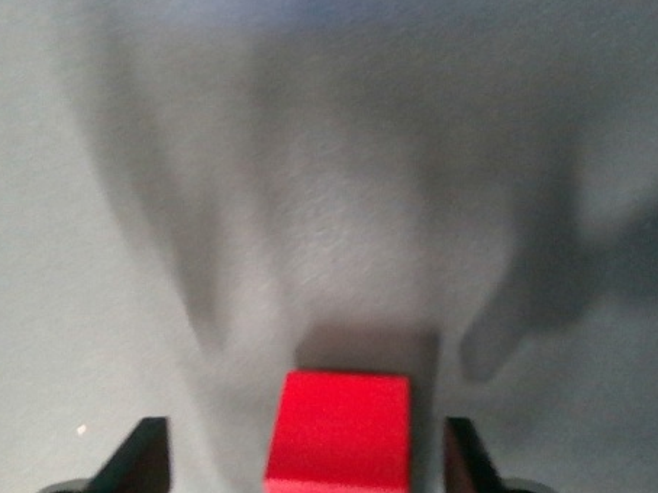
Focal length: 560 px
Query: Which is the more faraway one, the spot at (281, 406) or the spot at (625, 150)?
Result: spot at (281, 406)
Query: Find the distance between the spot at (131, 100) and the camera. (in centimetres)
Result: 12.6
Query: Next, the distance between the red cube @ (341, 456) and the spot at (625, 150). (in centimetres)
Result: 9.6
